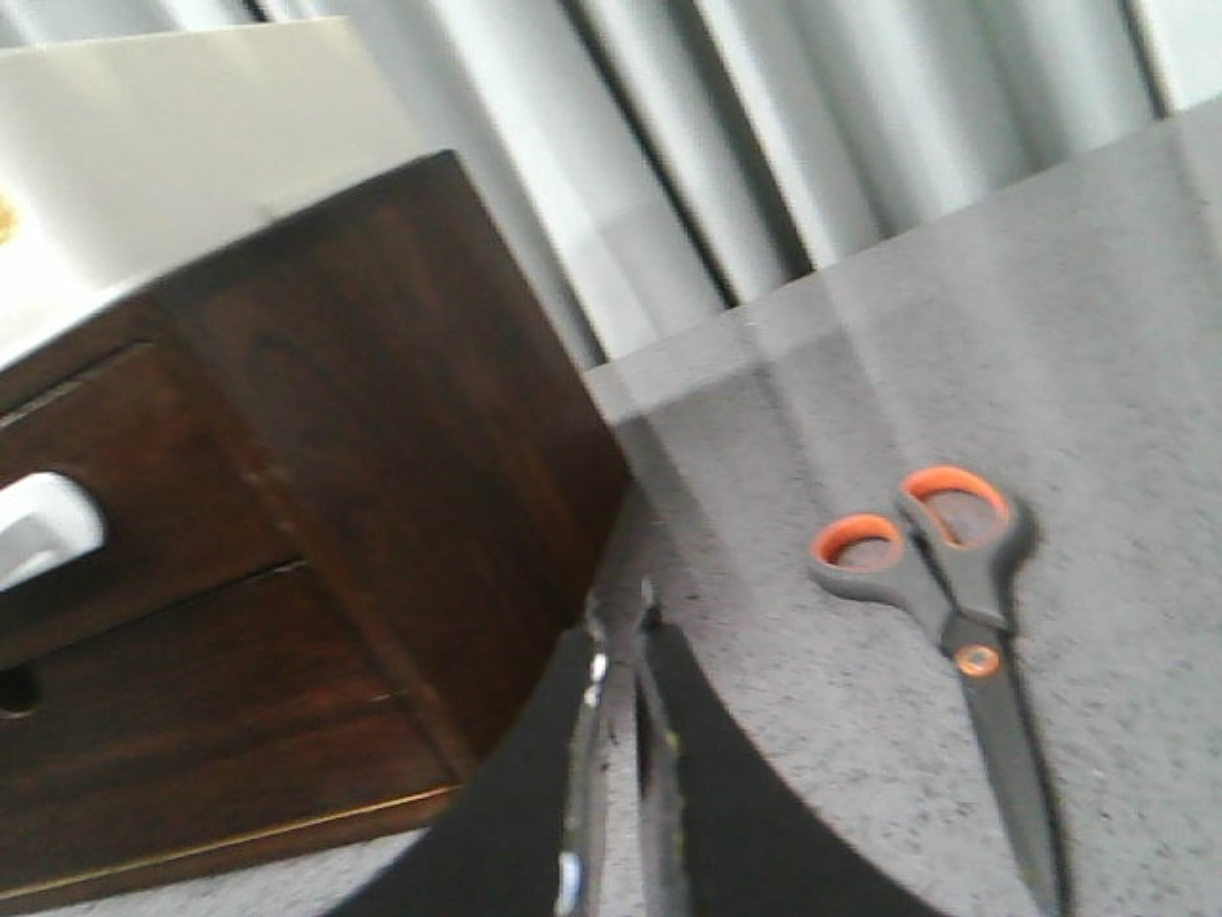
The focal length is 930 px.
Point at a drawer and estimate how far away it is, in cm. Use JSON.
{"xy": [121, 428], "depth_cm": 29.0}
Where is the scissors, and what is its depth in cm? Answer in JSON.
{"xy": [919, 562], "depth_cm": 32.6}
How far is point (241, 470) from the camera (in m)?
0.289
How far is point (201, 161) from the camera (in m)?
0.326
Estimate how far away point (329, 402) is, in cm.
32.2
